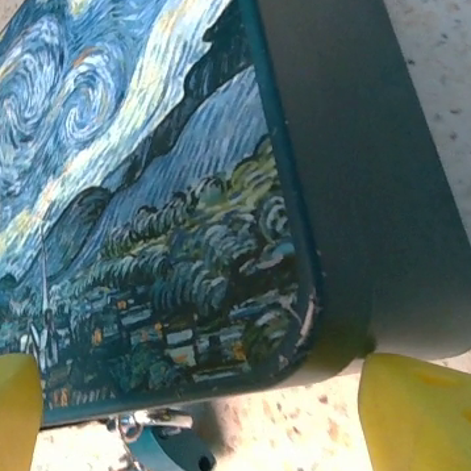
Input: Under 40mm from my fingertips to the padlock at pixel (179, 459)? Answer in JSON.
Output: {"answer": false}
